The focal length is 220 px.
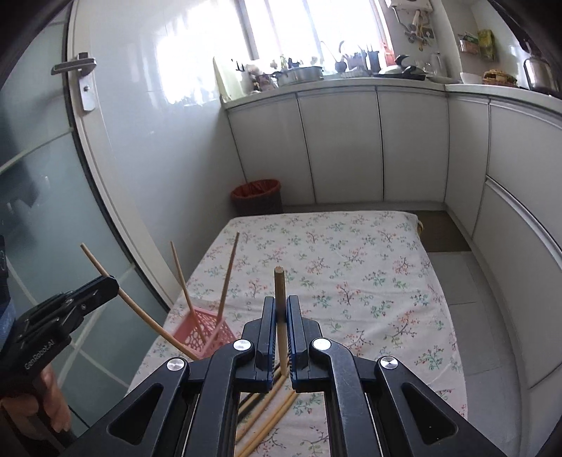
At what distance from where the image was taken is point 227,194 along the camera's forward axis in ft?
3.491

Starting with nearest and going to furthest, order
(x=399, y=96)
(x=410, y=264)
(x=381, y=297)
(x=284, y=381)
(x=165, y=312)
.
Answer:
(x=284, y=381)
(x=381, y=297)
(x=410, y=264)
(x=165, y=312)
(x=399, y=96)

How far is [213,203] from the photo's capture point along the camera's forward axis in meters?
0.948

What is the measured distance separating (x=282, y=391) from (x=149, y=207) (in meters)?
0.641

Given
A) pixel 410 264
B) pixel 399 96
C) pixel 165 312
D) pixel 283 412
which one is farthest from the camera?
pixel 399 96

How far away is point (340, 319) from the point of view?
1.231 feet

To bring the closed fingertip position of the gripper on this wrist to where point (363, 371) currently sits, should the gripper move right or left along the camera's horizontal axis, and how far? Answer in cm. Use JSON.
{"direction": "right", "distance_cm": 2.9}

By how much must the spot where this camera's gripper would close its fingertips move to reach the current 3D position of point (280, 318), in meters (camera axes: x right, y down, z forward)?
(-0.002, 0.005, -0.008)

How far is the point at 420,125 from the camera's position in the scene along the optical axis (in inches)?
31.45

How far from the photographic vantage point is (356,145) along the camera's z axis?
0.970 meters

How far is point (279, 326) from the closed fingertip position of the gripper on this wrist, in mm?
13

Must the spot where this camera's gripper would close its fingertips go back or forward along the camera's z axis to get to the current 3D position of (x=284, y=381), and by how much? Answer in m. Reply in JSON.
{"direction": "forward", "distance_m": 0.169}

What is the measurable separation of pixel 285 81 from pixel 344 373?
1.196 metres

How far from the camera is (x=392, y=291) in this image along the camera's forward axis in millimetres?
390

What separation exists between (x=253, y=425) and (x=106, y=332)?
14.48 inches

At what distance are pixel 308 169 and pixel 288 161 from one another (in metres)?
0.122

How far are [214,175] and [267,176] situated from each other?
34.9 centimetres

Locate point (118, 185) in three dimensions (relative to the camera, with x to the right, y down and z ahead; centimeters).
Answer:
(-37.3, -14.1, 37.8)

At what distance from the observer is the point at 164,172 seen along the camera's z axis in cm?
65.4

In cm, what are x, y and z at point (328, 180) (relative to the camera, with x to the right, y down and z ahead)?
(25.7, -36.7, 112.8)

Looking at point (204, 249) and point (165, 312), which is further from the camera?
point (204, 249)

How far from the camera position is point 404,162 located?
947 millimetres

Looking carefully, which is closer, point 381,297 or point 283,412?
point 283,412

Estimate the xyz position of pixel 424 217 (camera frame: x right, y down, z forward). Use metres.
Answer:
(0.833, -0.177, 1.059)

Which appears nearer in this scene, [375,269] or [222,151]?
[375,269]

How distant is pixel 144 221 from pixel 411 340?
75.4 centimetres

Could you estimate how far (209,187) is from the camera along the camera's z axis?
916mm
